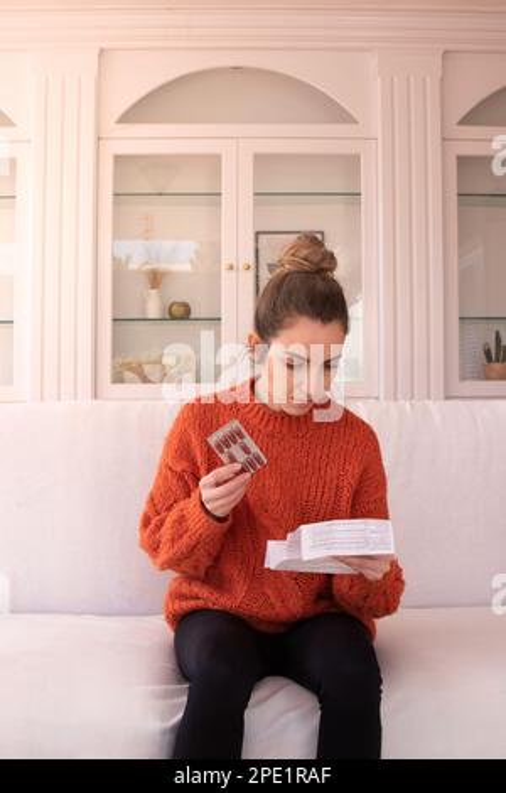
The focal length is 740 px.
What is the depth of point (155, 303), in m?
2.924
